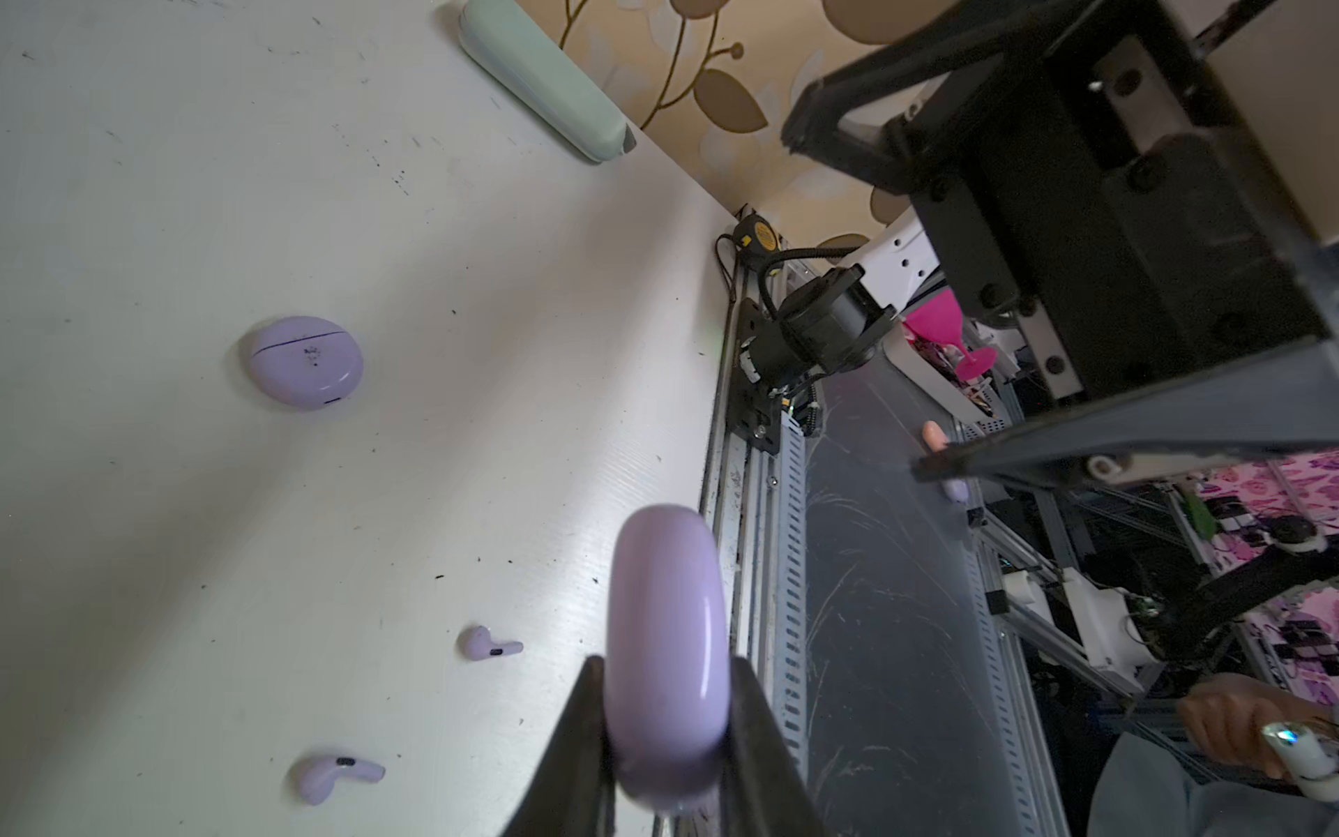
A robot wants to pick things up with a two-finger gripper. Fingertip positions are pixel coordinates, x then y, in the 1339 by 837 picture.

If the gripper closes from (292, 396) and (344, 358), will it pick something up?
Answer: No

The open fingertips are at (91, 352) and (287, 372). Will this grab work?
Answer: No

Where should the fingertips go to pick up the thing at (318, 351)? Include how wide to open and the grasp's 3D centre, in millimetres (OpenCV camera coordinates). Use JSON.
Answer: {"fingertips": [[225, 359], [381, 377]], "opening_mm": 71, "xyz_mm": [-205, -25, 266]}

